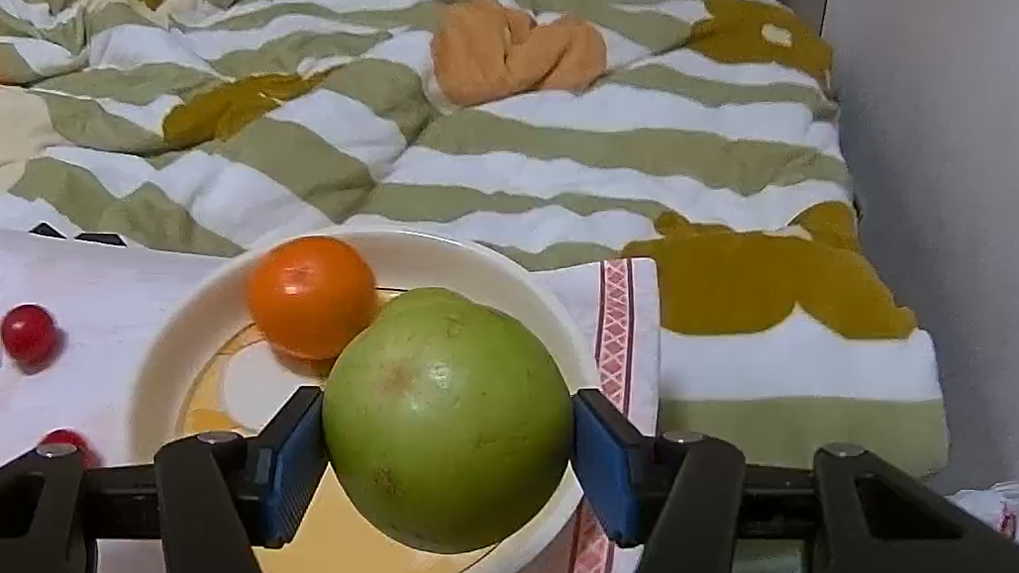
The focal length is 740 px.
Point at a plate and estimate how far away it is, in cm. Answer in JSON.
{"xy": [211, 371], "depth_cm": 33.1}
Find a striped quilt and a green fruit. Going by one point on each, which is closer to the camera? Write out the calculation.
Striped quilt: at (260, 72), depth ≈ 91.3 cm
Green fruit: at (447, 412), depth ≈ 11.6 cm
Depths: 11.6 < 91.3
Answer: green fruit
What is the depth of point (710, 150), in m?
0.74
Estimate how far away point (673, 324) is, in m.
0.49
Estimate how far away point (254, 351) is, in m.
0.34
